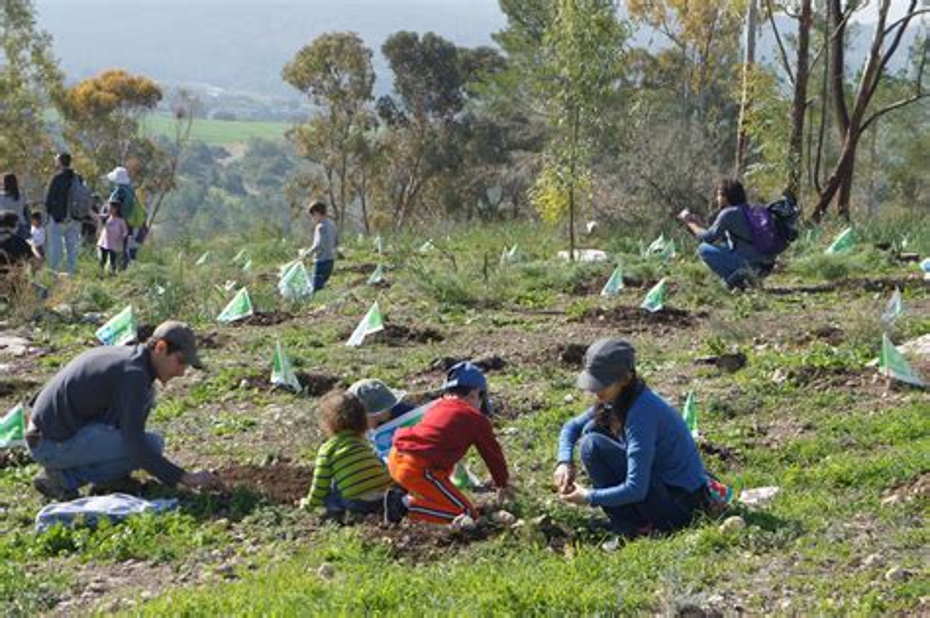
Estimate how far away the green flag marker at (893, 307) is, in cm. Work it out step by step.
Edge pixels: (899, 289), (882, 322)
Real span parallel to the image plane: about 27.2 cm
Span in pixels = sqrt((899 - 882)^2 + (322 - 289)^2) = 37 px
Focal length: about 1340 px
Distance from the camera = focal length * real span / span in pixels = 1340 * 27.2 / 37 = 985.1 cm
